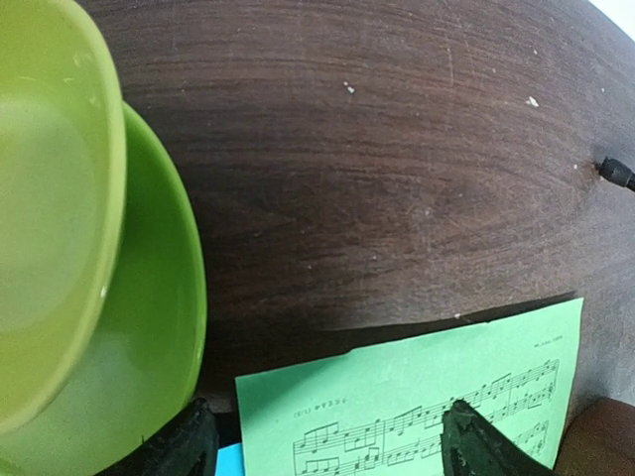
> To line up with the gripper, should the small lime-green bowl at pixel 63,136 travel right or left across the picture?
Right.
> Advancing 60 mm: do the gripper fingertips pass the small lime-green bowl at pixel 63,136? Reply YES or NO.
YES.
